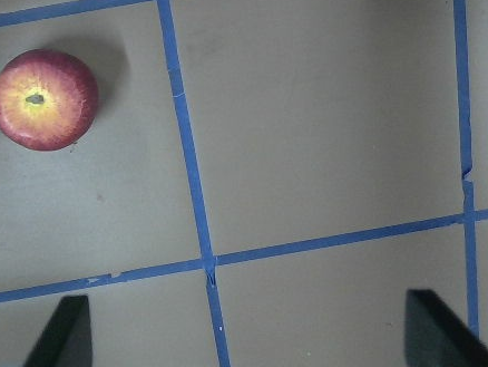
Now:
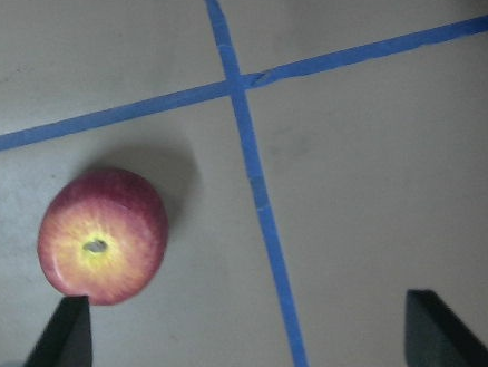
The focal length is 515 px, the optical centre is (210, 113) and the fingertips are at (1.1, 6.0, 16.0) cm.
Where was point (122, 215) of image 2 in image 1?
[57, 76]
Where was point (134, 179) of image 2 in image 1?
[73, 58]
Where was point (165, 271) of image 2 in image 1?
[96, 140]
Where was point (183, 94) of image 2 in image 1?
out of view
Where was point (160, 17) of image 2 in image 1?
out of view
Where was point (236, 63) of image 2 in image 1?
out of view
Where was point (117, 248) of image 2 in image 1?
[52, 101]
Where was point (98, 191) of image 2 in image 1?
[41, 57]
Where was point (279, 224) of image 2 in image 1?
[190, 110]
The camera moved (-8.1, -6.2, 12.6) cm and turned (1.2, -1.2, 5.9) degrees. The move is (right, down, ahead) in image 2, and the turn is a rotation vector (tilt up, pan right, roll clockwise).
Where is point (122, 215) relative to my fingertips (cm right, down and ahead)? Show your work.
Match in image 1: (57, 76)
Lens distortion: small
Without the rotation = (57, 76) rotated by (-1.2, 1.2, -5.9) degrees = (66, 102)
Shift in y = 102 - 215 = -113 px
Pixels from centre = 102 - 113 = -11 px
Depth = (focal length * move down - pixels from centre * move ahead) / shift = (515 * (-6.2) - (-11) * 12.6) / (-113) = (-3193 - (-138.6)) / (-113) = -3054.4 / (-113) = 27.0 cm
Right of the camera = (x - centre x) * depth / focal length = (122 - 210) * 27.0 / 515 = -4.6 cm
Down from the camera = (y - centre y) * depth / focal length = (215 - 113) * 27.0 / 515 = 5.3 cm
Offset = (right, down, depth) - fingertips = (-4.6, 5.3, 27.0) - (1.1, 6.0, 16.0) = (-5.7, -0.7, 11.0) cm
Would the fingertips close on that exact spot? no
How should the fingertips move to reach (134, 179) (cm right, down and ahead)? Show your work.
Match in image 1: (73, 58)
Lens distortion: small
Without the rotation = (73, 58) rotated by (-1.2, 1.2, -5.9) degrees = (80, 83)
Shift in y = 83 - 179 = -96 px
Pixels from centre = 83 - 113 = -30 px
Depth = (focal length * move down - pixels from centre * move ahead) / shift = (515 * (-6.2) - (-30) * 12.6) / (-96) = (-3193 - (-378)) / (-96) = -2815 / (-96) = 29.3 cm
Right of the camera = (x - centre x) * depth / focal length = (134 - 210) * 29.3 / 515 = -4.3 cm
Down from the camera = (y - centre y) * depth / focal length = (179 - 113) * 29.3 / 515 = 3.8 cm
Offset = (right, down, depth) - fingertips = (-4.3, 3.8, 29.3) - (1.1, 6.0, 16.0) = (-5.4, -2.2, 13.3) cm
Would the fingertips close on that exact spot? no
